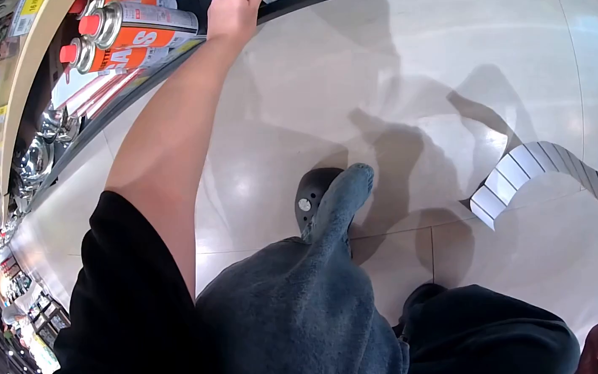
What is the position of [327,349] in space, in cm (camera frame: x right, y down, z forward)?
(1.5, 8.6, 11.7)

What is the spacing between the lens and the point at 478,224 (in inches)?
16.78

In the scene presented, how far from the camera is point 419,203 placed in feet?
1.477

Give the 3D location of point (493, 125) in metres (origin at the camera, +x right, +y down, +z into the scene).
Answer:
(0.342, -0.113, 0.354)

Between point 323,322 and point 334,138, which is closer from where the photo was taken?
point 323,322

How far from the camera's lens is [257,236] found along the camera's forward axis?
22.63 inches

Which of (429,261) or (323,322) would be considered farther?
(429,261)

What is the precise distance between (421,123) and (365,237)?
24.7cm

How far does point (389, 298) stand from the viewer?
1.813 feet

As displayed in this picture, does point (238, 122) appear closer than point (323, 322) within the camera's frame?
No

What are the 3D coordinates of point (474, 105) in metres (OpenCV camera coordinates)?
(0.296, -0.141, 0.353)

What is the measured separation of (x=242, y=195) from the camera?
0.552 metres

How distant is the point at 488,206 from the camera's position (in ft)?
1.334

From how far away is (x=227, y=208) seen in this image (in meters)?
0.576

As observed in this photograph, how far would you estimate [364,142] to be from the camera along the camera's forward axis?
43.8 cm

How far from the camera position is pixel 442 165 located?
0.411 meters

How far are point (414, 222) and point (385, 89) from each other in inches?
10.01

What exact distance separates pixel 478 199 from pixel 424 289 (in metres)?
0.245

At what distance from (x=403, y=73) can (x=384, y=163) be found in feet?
0.532

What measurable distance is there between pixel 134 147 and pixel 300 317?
0.532 ft

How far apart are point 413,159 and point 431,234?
0.163m
